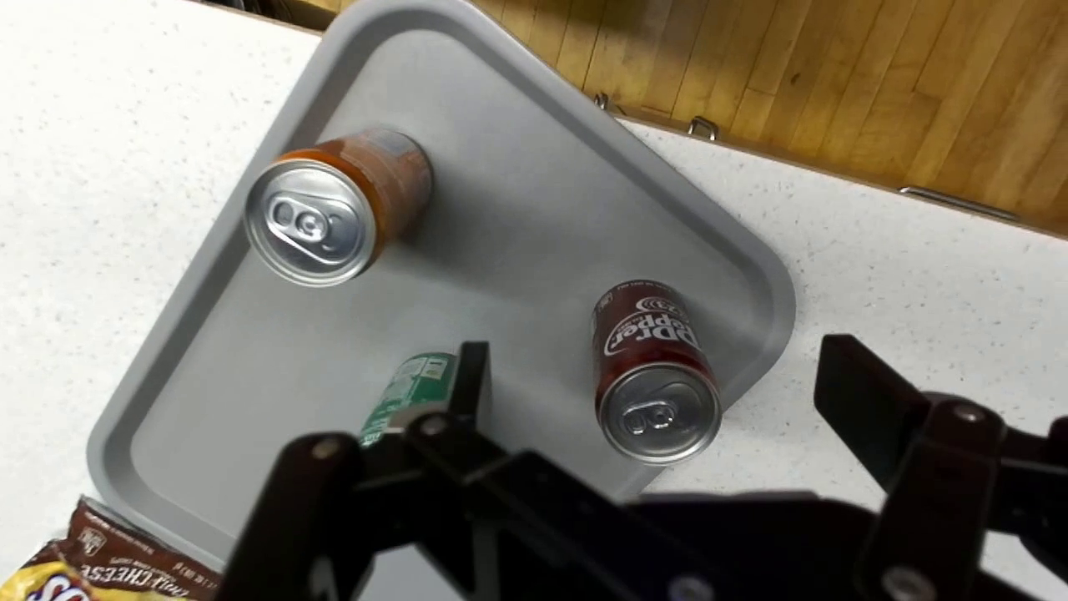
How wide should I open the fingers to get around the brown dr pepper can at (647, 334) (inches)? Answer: Approximately 2.0 in.
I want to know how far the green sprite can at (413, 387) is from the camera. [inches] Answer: Approximately 13.2 in.
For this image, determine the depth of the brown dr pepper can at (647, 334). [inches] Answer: Approximately 11.2 in.
